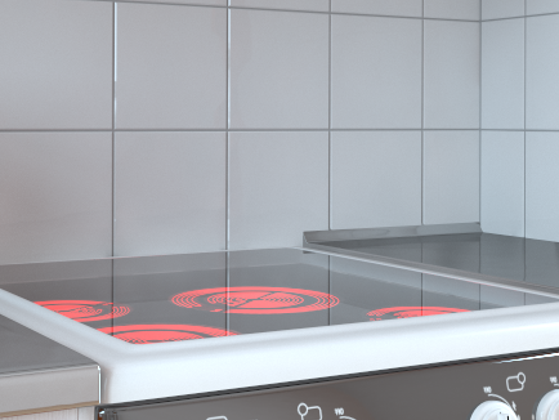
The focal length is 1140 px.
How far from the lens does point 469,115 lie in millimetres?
1971

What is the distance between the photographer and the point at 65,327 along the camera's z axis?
108 centimetres

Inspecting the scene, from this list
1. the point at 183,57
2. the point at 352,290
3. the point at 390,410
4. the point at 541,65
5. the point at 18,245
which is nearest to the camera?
the point at 390,410

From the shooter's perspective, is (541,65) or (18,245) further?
(541,65)

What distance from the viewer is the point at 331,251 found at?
1.74m

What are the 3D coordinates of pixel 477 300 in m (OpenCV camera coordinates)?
(0.21, 0.10, 1.25)

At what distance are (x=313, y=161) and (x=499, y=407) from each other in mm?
760

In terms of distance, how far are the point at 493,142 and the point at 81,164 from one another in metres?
0.73

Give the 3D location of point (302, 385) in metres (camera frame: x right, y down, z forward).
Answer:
(0.02, 0.15, 1.02)

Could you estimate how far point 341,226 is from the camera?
1848 millimetres

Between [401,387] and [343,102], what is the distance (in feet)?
2.73

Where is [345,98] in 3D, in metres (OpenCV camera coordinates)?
(0.11, -0.18, 1.84)

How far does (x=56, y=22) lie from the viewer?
5.15 feet

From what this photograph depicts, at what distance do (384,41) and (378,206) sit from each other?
270mm

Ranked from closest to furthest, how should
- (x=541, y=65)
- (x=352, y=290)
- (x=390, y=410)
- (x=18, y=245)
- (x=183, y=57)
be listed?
(x=390, y=410), (x=352, y=290), (x=18, y=245), (x=183, y=57), (x=541, y=65)

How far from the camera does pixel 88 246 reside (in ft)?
5.32

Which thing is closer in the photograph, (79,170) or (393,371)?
(393,371)

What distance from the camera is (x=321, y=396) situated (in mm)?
1027

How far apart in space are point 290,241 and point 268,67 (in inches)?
10.8

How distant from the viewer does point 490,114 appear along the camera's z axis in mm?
1957

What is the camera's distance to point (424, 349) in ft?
3.57

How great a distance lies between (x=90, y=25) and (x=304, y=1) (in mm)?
365

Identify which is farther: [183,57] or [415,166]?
[415,166]
